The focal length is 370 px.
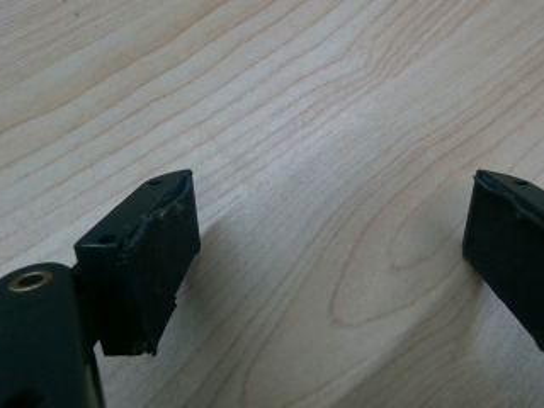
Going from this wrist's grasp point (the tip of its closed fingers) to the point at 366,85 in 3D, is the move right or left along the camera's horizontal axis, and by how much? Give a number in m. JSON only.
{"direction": "right", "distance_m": 0.018}

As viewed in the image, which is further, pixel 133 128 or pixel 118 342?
pixel 133 128

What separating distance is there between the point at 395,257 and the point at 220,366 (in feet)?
0.177

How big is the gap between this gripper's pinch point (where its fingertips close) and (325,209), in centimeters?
0.6

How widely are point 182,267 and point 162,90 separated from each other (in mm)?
73

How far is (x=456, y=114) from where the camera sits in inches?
4.60

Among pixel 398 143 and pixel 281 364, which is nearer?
pixel 281 364

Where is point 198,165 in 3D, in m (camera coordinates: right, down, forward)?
(-0.023, -0.012, 0.118)

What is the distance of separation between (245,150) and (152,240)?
54mm

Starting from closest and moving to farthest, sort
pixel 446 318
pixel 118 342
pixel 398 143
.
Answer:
pixel 118 342 < pixel 446 318 < pixel 398 143

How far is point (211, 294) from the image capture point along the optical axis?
3.99 inches

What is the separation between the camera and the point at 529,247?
0.215 feet

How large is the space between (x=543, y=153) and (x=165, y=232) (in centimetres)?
11.3

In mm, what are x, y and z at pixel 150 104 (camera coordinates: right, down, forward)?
(-41, -34, 129)

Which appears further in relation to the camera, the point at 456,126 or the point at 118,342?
the point at 456,126

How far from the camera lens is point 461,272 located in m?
0.096

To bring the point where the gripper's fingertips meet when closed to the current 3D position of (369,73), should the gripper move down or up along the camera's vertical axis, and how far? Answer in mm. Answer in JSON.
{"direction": "up", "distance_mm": 41}

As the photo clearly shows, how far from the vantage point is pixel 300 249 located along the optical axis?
0.104 meters

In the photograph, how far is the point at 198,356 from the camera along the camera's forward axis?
96mm

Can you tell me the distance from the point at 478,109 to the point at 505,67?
0.023 m

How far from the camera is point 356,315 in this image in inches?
3.75

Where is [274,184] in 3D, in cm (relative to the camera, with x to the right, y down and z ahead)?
(0.1, -0.6, 11.2)

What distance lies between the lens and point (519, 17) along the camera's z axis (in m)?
0.132

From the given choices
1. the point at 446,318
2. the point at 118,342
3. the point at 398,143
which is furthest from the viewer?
the point at 398,143

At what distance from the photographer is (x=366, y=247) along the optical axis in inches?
4.01

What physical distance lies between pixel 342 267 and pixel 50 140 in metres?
0.103

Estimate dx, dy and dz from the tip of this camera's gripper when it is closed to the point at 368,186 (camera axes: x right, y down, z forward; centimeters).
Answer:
(1.4, -0.1, 0.3)
